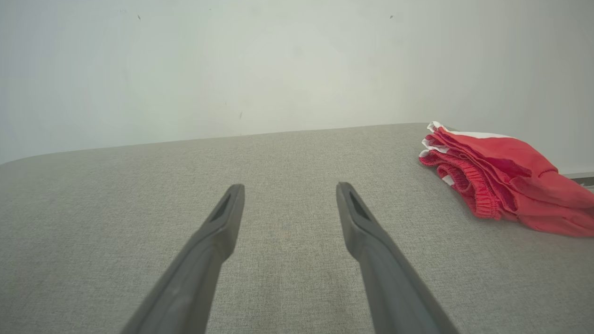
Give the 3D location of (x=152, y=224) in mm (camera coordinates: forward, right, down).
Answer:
(247, -159, 63)

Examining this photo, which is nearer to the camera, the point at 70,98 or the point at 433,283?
the point at 433,283

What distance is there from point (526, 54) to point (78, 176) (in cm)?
99.4

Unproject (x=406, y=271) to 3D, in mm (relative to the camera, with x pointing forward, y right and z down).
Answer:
(63, 31, 30)

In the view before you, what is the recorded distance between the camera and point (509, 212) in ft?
0.681

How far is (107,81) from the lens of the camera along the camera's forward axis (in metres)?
0.585

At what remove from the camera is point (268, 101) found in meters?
0.616

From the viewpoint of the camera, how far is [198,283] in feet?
0.207

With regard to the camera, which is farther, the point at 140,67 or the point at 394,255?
the point at 140,67

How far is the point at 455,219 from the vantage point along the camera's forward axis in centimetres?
23.1

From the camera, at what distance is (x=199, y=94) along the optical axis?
605mm

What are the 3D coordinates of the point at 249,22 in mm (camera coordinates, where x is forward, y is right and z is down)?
(536, -109, -327)

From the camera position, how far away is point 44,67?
564mm

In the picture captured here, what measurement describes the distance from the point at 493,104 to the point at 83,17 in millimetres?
1047

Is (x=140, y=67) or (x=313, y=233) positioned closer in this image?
(x=313, y=233)

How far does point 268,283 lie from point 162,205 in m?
0.174

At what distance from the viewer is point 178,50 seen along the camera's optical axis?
55.9 centimetres

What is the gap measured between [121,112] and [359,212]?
29.45 inches

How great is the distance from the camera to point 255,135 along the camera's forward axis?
0.479 metres

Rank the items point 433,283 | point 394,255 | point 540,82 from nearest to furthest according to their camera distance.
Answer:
point 394,255, point 433,283, point 540,82

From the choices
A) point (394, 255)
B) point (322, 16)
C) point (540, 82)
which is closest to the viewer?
point (394, 255)

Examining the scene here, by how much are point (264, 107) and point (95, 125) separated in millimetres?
479

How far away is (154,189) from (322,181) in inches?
8.88
